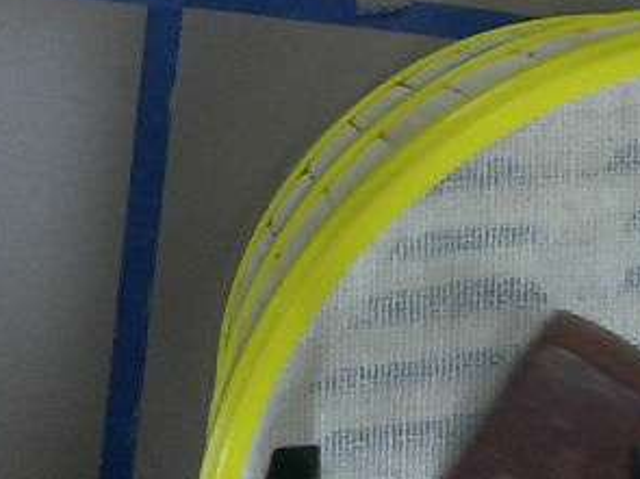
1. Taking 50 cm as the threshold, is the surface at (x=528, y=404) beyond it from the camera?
Nope.
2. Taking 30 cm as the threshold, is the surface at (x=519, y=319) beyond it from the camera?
Nope.
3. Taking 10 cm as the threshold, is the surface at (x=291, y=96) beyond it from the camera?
Yep.
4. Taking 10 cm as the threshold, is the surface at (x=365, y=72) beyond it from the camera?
Yep.
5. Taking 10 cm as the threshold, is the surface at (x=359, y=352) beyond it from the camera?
Yep.
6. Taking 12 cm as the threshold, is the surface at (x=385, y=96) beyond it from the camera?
Yep.
